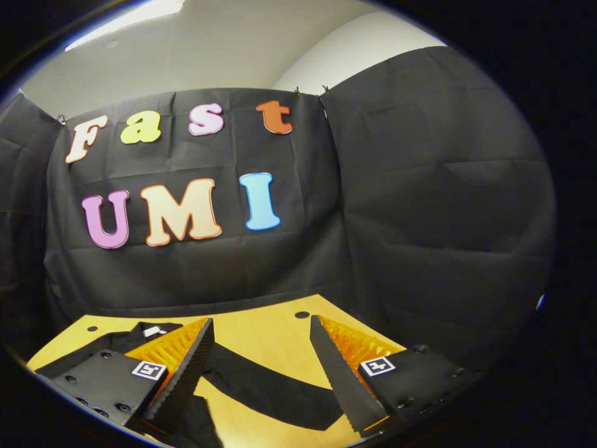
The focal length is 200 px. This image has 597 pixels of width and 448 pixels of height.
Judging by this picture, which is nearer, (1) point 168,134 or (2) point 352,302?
(1) point 168,134

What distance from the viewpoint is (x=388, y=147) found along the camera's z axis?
856 millimetres

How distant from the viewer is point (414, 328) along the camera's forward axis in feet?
2.455

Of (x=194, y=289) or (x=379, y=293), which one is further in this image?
(x=379, y=293)

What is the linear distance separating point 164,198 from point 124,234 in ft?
0.870

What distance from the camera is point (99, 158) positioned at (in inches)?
23.75

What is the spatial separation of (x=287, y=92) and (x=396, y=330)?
171.3cm

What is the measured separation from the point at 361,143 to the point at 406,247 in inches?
24.56

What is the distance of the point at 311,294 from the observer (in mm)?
1015

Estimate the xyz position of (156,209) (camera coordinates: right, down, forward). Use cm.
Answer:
(-60.6, -8.9, 73.6)

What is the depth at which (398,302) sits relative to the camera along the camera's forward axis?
0.844m

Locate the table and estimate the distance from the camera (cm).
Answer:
(260,330), 54.6 cm

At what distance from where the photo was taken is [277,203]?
38.01 inches

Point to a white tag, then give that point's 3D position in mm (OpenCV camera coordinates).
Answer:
[150, 331], at (-461, 390, 442)

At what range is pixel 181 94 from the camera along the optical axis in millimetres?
811

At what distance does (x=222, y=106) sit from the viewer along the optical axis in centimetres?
92.0

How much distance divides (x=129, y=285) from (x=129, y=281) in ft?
0.082

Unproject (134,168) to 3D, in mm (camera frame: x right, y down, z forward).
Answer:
(-738, -325, 700)

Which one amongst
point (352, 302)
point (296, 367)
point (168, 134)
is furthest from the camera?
point (352, 302)
